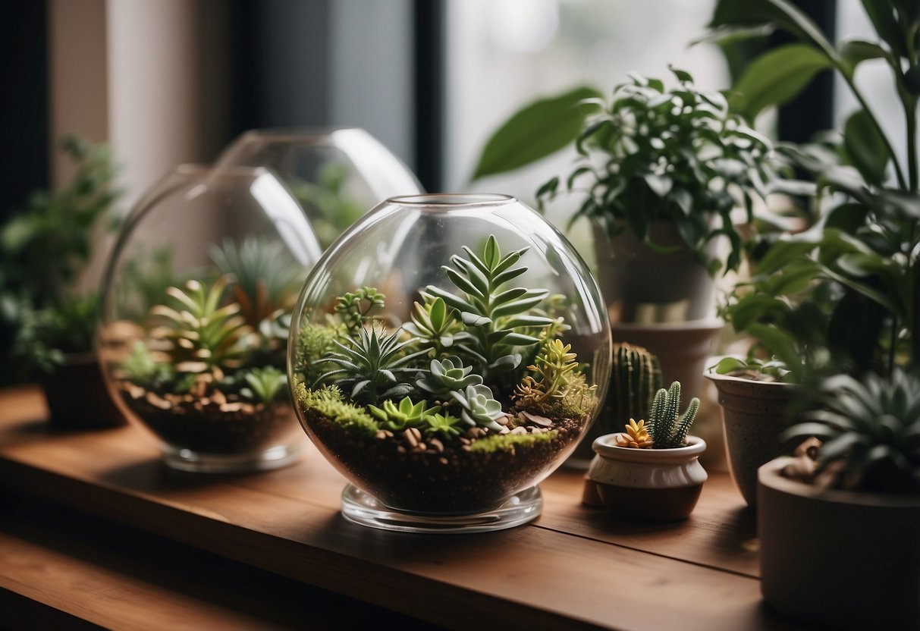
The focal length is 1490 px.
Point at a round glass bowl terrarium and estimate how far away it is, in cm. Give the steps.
Pixel: (448, 361)
Opposite edges: (412, 528), (481, 195)
Size in pixels = √((481 - 412)² + (528 - 195)²) = 340 px
Physical size ≈ 26.2 cm
Distance = focal length × physical size / size in pixels = 1490 × 26.2 / 340 = 114.8 cm
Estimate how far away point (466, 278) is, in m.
1.134
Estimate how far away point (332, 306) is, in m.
1.185
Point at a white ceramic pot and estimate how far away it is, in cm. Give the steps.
Pixel: (648, 478)
Opposite edges: (588, 474), (704, 481)
Size in pixels = √((704 - 588)² + (481 - 474)²) = 116 px
Physical size ≈ 9.1 cm
Distance = focal length × physical size / size in pixels = 1490 × 9.1 / 116 = 116.9 cm
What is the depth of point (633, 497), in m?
1.157
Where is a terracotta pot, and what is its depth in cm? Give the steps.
Pixel: (752, 426)
Opposite edges: (751, 506), (752, 380)
Size in pixels = √((752 - 751)² + (506 - 380)²) = 126 px
Physical size ≈ 9.8 cm
Distance = focal length × physical size / size in pixels = 1490 × 9.8 / 126 = 115.9 cm
